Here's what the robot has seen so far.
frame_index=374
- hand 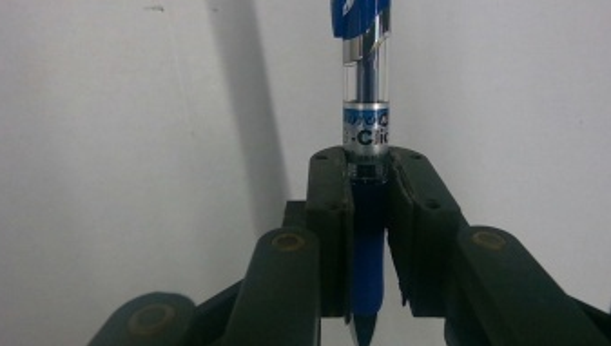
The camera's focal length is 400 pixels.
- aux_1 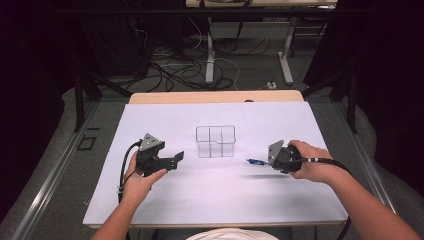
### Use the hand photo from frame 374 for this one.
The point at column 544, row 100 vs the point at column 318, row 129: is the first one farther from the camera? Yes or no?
yes

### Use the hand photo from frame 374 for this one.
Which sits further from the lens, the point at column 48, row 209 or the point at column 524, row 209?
the point at column 524, row 209

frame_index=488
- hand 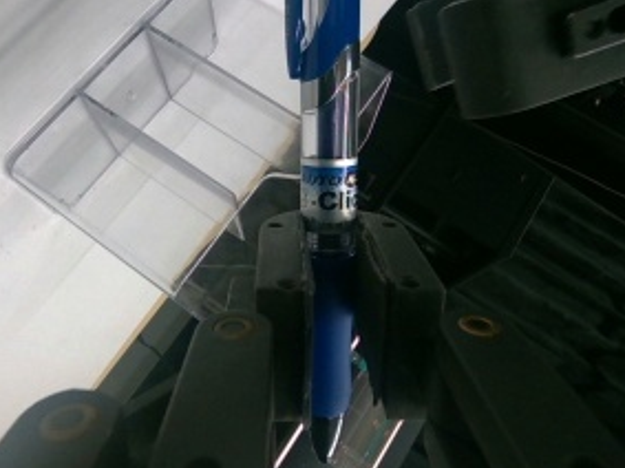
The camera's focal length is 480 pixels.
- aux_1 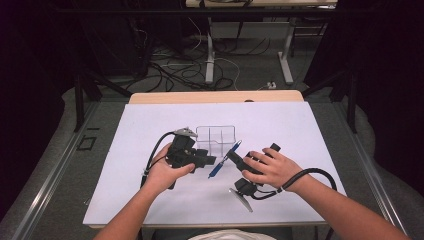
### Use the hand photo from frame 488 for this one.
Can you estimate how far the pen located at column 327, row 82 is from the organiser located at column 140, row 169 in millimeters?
approximately 118 millimetres

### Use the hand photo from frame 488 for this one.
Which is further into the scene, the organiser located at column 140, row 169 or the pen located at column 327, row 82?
the organiser

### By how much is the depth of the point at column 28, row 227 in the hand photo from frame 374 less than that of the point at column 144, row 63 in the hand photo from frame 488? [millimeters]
66 millimetres

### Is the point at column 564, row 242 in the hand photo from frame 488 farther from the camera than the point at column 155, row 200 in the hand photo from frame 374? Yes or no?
yes

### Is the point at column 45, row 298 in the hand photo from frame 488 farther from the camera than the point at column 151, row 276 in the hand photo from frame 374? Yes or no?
yes

